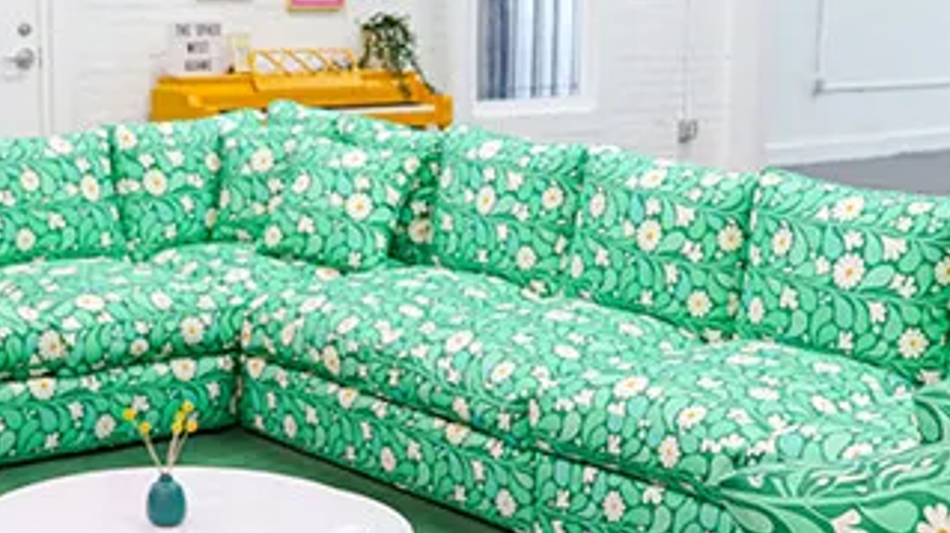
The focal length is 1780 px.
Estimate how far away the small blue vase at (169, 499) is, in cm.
354.3
